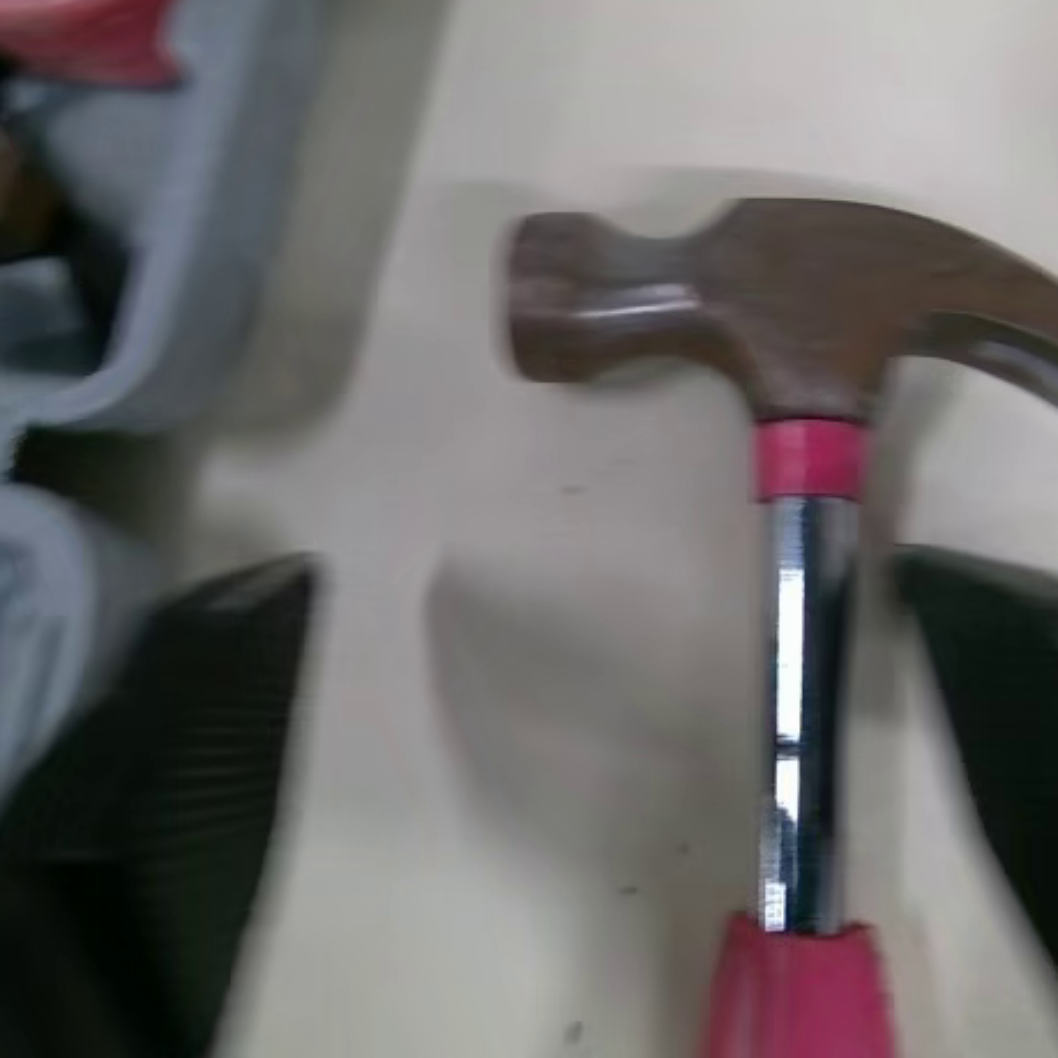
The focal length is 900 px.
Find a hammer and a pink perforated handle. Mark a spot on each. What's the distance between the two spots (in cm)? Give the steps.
Hammer: at (794, 298), depth: about 9.6 cm
Pink perforated handle: at (794, 994), depth: about 8.7 cm
Offset in the image plane: about 7.0 cm
Depth offset = 9.6 - 8.7 = 0.9 cm
Straight-line distance = sqrt(offset in the image plane^2 + depth offset^2) = sqrt(7.0^2 + 0.9^2) = 7.1 cm
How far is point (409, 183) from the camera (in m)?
0.12
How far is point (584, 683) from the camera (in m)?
0.11
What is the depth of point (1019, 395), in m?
0.10
